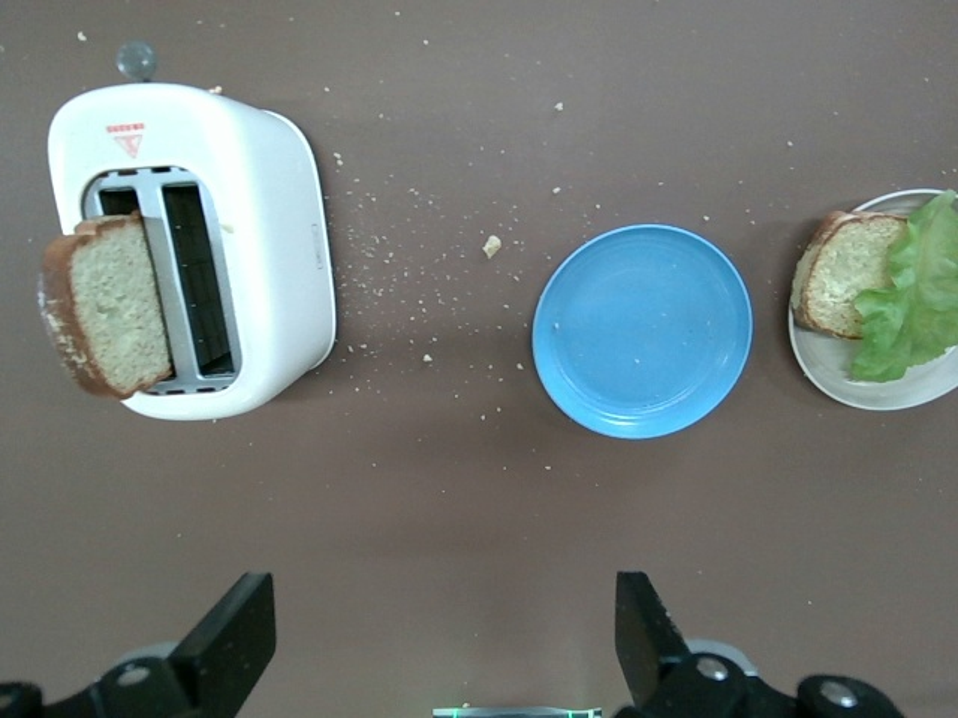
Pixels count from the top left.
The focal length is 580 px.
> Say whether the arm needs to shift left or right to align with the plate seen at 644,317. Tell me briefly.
The plate seen at 644,317? right.
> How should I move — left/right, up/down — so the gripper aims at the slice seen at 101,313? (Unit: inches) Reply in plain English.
8.4 inches to the left and 3.0 inches up to line up with the slice seen at 101,313.
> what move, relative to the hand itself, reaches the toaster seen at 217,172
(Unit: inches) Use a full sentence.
The move is 6.2 inches to the left, 6.5 inches up and 8.3 inches forward.
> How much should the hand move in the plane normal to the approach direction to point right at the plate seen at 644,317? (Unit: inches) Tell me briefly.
Shift 6.2 inches to the right and 2.9 inches up.
